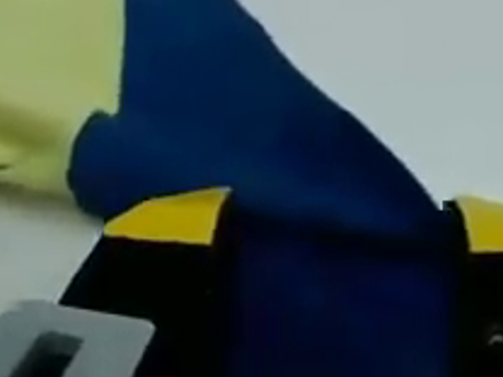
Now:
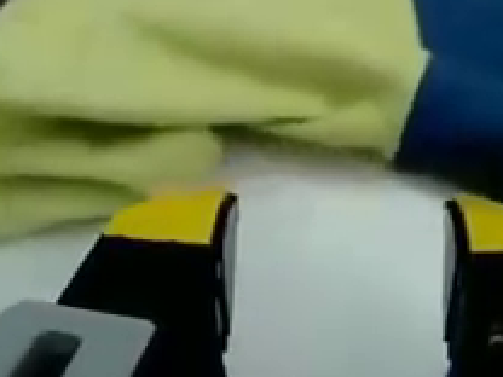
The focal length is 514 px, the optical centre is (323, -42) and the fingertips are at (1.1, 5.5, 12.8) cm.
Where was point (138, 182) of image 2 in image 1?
out of view
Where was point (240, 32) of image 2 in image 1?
out of view
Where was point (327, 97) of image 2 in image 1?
[20, 146]
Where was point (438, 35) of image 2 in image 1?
[134, 82]
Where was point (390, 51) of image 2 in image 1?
[71, 103]
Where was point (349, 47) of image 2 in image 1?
[38, 99]
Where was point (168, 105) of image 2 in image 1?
out of view
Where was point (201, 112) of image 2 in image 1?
out of view
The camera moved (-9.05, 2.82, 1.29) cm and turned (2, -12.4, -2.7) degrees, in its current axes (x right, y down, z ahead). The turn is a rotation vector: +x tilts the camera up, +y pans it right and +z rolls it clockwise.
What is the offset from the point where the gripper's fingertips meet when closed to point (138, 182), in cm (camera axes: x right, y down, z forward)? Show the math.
Match in image 1: out of view, so can't triangulate
Depth ~ 16.5 cm
Right of the camera ~ -6.7 cm
Down from the camera ~ 8.1 cm
Offset = (right, down, depth) - fingertips = (-6.7, 8.1, 16.5) - (1.1, 5.5, 12.8) = (-7.8, 2.6, 3.7) cm
Would closing now pinch that exact spot? no
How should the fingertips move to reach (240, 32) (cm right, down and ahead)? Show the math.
Match in image 1: out of view, so can't triangulate
Depth ~ 19.5 cm
Right of the camera = (x - centre x) * depth / focal length = (240 - 323) * 19.5 / 514 = -3.1 cm
Down from the camera = (y - centre y) * depth / focal length = (32 - (-42)) * 19.5 / 514 = 2.8 cm
Offset = (right, down, depth) - fingertips = (-3.1, 2.8, 19.5) - (1.1, 5.5, 12.8) = (-4.2, -2.7, 6.7) cm
Would closing now pinch that exact spot? no
